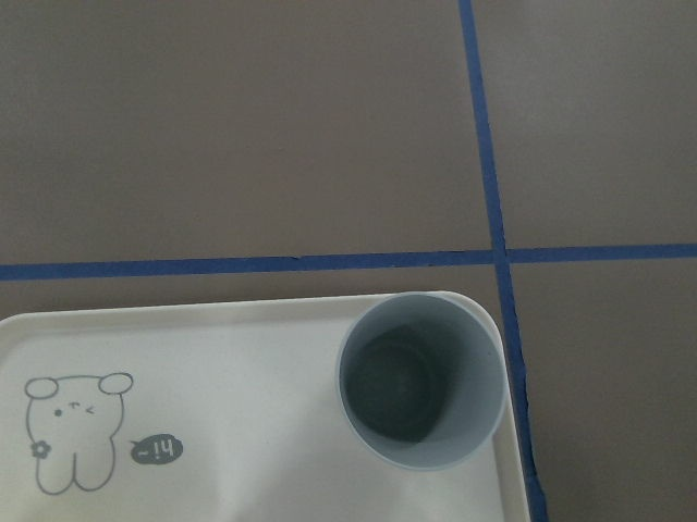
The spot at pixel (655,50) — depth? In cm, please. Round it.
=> 39 centimeters.
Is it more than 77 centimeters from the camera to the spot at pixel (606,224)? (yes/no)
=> No.
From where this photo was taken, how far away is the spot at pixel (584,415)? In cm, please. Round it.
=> 31 centimeters.
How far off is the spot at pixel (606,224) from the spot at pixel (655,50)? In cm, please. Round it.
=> 16 centimeters.
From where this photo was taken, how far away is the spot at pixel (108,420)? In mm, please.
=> 287 millimeters.
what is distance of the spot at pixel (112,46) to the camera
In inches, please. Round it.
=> 14 inches.
